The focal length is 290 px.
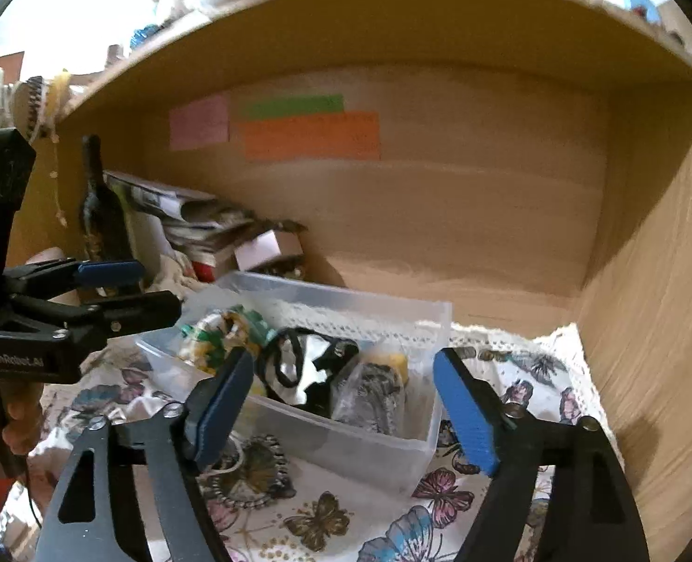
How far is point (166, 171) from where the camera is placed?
1.470ft

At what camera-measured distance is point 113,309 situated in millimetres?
99

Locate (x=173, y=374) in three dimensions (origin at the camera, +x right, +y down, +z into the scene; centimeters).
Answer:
(-14.5, 7.9, 20.3)

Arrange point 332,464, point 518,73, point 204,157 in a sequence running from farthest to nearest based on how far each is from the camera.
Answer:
point 204,157
point 518,73
point 332,464

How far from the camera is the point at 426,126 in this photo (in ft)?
1.02

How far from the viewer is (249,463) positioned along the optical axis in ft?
0.58

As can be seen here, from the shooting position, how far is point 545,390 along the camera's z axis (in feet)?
0.75

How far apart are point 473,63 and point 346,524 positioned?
1.489 feet

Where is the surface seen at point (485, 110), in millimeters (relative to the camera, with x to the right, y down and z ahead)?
(170, -207, 277)

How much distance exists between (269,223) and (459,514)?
39.8 cm

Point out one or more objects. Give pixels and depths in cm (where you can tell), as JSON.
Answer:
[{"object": "butterfly-print cloth", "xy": [332, 526], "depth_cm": 14.0}, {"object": "beaded hair tie", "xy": [252, 475]}, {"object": "black-and-white cloth", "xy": [304, 367]}, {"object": "clear plastic bin", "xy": [350, 442]}, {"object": "dark bottle", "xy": [98, 209], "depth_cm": 26.4}]

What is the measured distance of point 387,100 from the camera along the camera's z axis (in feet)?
1.01

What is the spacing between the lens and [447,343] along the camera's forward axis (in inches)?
8.36

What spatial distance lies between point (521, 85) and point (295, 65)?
0.28 meters

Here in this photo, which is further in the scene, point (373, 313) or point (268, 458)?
point (373, 313)

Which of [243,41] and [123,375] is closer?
[243,41]

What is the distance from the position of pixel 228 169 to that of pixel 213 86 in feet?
0.47

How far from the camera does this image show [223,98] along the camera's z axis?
0.36 m
